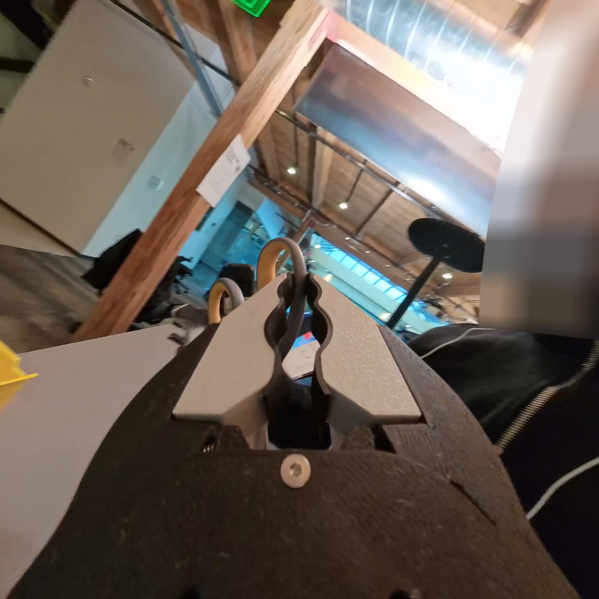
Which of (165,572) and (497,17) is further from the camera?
(497,17)

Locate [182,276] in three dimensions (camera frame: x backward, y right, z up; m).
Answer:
(-4.987, -2.331, 0.449)

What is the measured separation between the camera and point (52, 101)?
348.7cm

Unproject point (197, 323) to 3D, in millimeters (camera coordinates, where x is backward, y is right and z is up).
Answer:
(-258, -105, -25)

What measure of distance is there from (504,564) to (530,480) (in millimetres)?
256

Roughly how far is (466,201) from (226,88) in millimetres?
4096

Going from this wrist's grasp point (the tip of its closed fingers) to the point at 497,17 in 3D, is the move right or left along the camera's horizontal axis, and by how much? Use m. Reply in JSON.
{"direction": "right", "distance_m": 1.180}

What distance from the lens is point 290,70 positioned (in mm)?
1612

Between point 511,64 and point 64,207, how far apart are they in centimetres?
486.1

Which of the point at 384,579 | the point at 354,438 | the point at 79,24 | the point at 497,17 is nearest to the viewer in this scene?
the point at 384,579

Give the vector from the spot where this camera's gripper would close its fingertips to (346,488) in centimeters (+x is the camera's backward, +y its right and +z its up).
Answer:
(10.5, 0.9, -5.0)

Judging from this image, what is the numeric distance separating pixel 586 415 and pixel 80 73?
5626mm

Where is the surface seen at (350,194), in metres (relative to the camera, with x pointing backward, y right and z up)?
(-4.903, 0.989, 2.054)

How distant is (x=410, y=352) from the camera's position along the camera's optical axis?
3.27 inches

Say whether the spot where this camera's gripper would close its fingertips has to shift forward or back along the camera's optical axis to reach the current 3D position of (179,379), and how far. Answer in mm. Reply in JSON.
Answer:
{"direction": "back", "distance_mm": 80}

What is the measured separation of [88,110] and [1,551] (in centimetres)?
505.5

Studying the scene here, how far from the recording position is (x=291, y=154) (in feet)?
16.194

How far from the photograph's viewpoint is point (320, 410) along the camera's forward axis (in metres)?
0.078

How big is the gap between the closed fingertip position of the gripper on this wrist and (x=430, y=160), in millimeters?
2049

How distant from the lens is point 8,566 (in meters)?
0.238

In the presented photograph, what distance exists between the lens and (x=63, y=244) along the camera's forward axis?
356.1 centimetres

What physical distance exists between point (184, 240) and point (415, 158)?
1.681 m

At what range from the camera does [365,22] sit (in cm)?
128.0

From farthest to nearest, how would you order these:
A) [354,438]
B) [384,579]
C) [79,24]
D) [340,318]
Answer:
[79,24], [340,318], [354,438], [384,579]

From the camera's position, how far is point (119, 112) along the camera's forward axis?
3466mm

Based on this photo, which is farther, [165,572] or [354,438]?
[354,438]

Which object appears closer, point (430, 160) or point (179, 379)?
point (179, 379)
